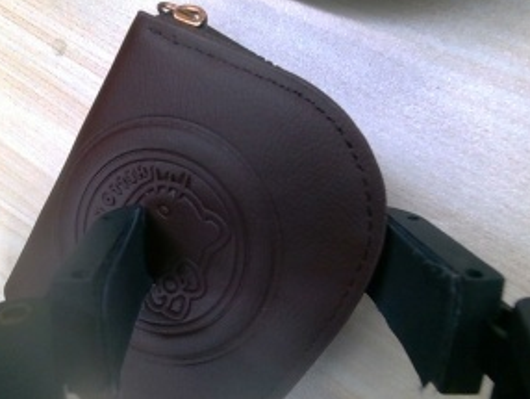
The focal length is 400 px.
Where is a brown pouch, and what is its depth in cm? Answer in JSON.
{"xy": [215, 141], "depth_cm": 8.5}
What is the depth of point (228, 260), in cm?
8.6
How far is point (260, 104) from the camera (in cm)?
8.2
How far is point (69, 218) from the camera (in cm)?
10.2
